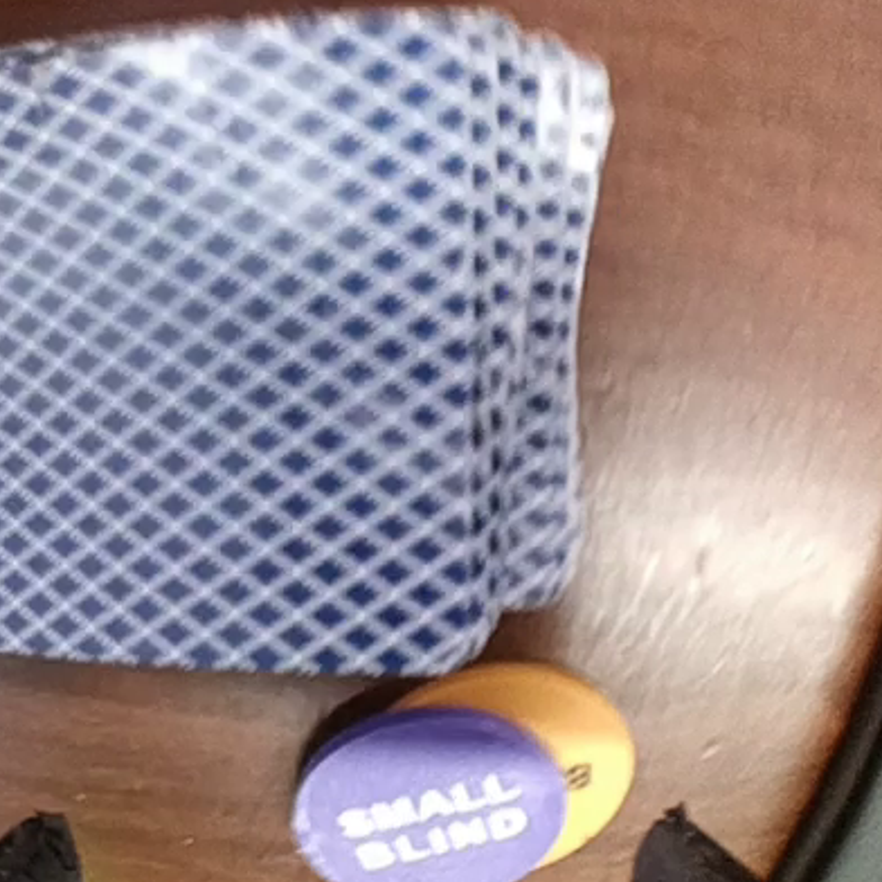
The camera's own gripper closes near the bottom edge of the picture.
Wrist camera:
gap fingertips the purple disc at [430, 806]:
0.026 m
